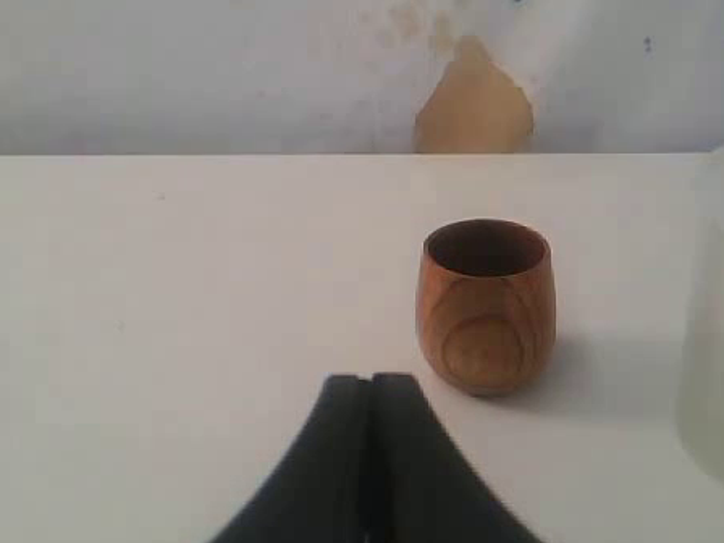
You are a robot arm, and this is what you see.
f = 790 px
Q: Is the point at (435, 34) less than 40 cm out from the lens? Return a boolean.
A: False
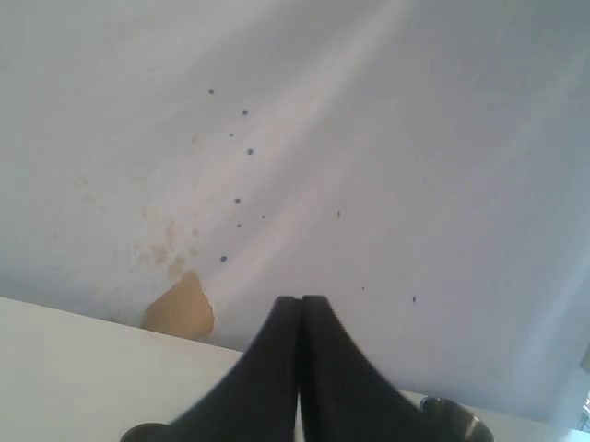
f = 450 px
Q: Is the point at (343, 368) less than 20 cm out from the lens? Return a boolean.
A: True
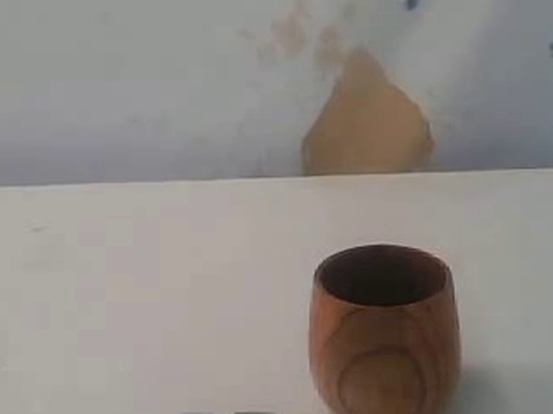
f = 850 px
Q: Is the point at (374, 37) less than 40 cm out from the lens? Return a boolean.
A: False
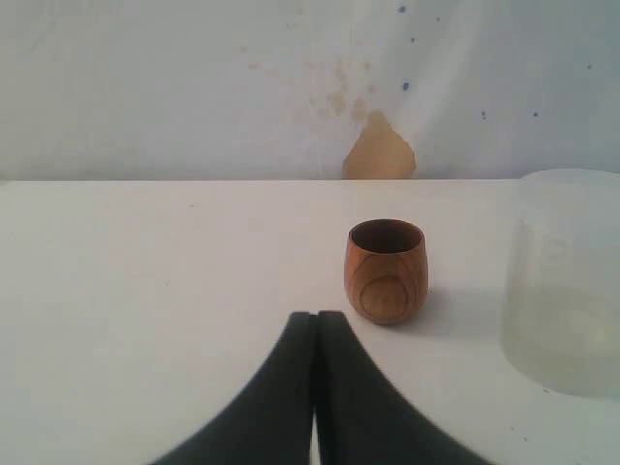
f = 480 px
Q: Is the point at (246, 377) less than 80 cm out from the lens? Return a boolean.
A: True
